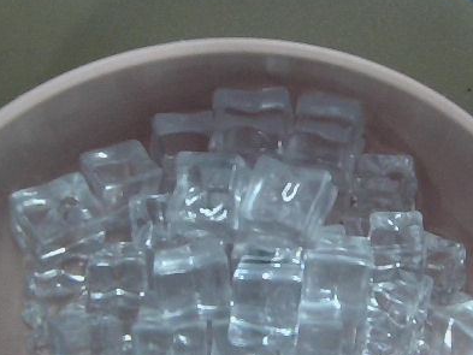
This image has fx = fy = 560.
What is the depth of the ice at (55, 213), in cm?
18.4
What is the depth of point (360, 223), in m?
0.188
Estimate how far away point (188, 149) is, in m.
0.186
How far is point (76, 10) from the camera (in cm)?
22.2
